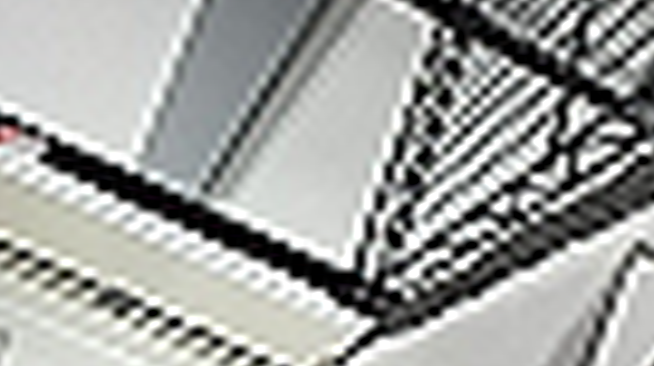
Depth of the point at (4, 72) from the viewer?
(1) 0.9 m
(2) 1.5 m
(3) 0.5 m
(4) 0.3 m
(2)
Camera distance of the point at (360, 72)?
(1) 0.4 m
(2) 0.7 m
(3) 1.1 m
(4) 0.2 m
(3)
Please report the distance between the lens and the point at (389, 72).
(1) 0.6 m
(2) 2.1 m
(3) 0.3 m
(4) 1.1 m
(4)
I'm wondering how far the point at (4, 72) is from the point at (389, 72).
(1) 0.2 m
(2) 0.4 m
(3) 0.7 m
(3)
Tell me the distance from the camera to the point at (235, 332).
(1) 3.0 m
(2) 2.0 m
(1)
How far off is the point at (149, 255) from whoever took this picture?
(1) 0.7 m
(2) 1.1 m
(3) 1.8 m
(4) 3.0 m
(4)
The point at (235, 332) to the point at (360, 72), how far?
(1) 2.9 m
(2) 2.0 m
(2)
